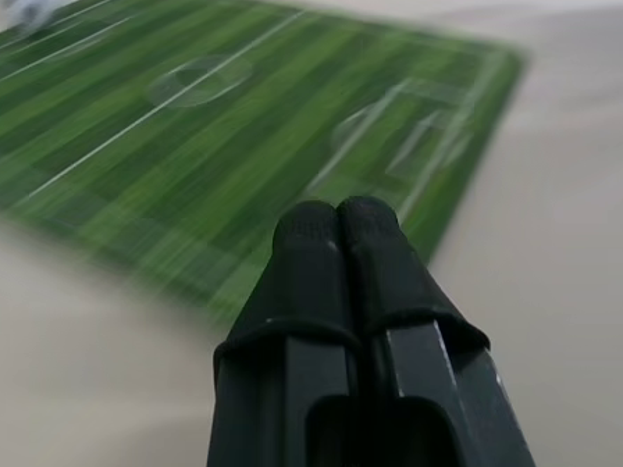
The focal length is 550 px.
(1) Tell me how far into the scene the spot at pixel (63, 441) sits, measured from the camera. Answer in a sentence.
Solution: The camera is 11.8cm from the spot at pixel (63, 441).
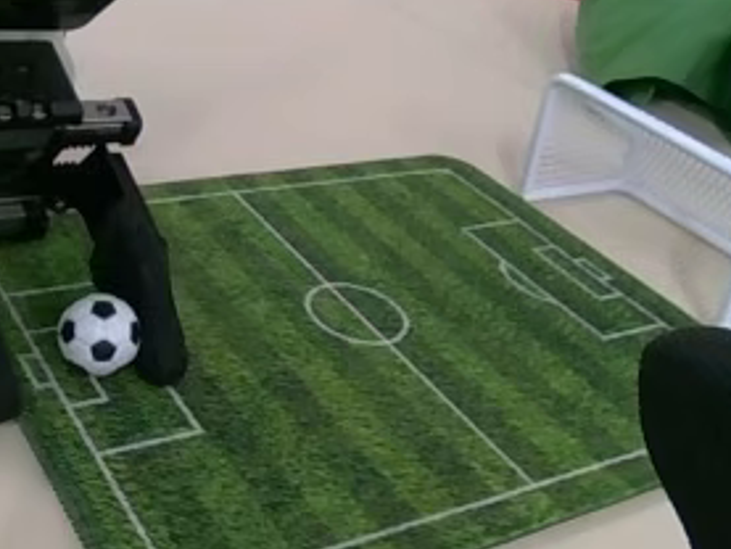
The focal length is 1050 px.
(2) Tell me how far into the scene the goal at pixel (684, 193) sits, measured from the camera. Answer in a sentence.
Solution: The camera is 44.7cm from the goal at pixel (684, 193).
